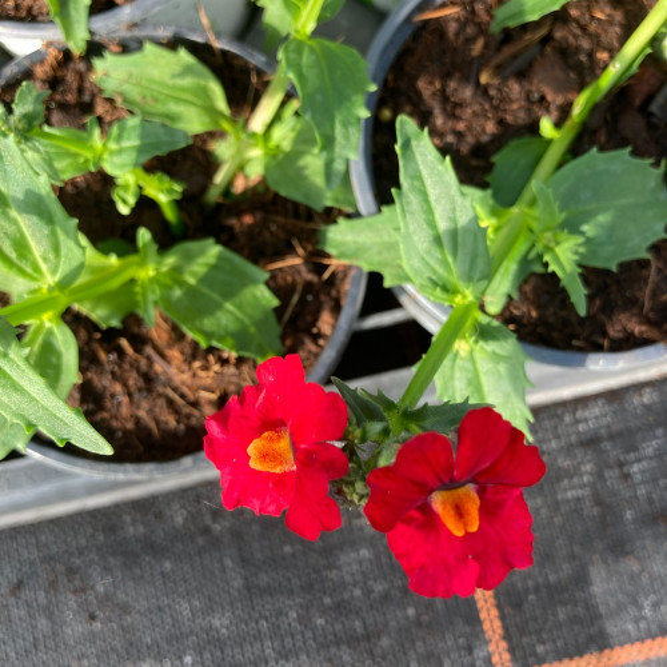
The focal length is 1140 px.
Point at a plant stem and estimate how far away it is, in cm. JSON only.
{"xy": [439, 351], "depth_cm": 18.2}
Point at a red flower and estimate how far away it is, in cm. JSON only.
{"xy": [458, 506], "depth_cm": 15.7}
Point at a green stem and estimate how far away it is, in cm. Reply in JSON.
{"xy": [251, 127], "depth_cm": 22.6}
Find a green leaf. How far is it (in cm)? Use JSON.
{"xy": [438, 223], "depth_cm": 19.0}
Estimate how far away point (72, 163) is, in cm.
19.5
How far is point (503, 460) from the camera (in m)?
0.154
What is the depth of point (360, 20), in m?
0.263
